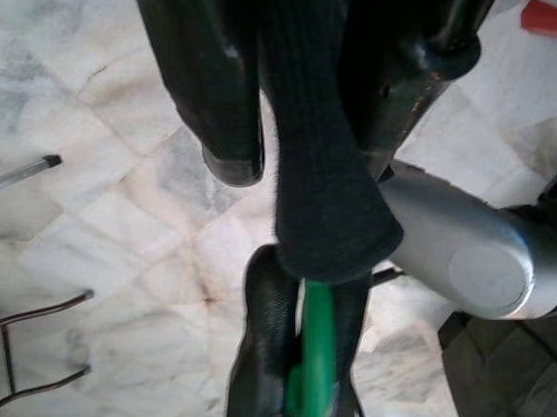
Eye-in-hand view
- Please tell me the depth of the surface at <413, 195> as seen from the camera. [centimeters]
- 31.5 centimeters
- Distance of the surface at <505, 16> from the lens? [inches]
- 33.5 inches
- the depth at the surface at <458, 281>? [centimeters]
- 29.6 centimeters
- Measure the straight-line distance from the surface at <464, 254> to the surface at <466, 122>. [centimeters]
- 80.4 centimeters
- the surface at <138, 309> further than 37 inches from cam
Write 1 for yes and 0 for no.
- 1
